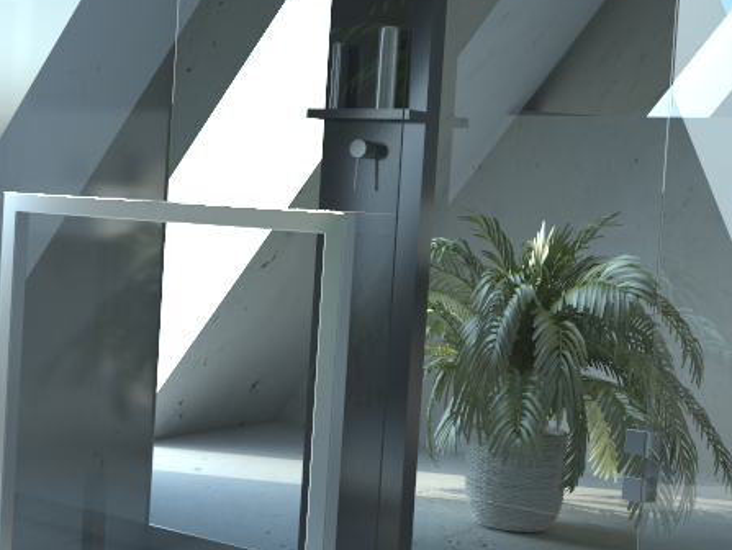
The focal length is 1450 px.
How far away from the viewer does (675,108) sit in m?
2.83

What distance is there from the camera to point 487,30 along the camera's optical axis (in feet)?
10.1

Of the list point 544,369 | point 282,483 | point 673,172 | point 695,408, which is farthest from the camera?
point 544,369

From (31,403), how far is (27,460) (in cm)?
10

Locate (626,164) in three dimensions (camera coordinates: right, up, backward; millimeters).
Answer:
(502, 216, -2914)

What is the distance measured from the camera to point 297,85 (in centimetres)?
210

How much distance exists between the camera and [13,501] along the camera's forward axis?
7.43 feet

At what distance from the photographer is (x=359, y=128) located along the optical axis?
2.05 m

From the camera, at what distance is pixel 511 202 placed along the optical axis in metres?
3.04

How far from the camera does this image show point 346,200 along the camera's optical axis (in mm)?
2059

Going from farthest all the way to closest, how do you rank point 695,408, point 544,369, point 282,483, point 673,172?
point 544,369, point 673,172, point 695,408, point 282,483

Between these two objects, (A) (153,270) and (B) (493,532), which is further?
(B) (493,532)

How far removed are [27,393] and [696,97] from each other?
130cm

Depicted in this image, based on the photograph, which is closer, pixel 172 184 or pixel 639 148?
pixel 172 184

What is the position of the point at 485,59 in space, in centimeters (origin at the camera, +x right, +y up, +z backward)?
(24, 45, -306)

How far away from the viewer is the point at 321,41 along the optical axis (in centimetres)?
208

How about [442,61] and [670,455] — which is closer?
[670,455]

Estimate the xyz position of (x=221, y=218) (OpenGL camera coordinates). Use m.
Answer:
(-0.20, 0.08, -2.01)

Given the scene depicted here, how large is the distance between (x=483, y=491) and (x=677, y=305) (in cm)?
61

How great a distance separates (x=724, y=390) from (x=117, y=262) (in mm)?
1005

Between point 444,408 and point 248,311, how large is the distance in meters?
1.05

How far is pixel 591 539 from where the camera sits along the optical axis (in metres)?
2.95

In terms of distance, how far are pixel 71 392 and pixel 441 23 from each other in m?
1.22
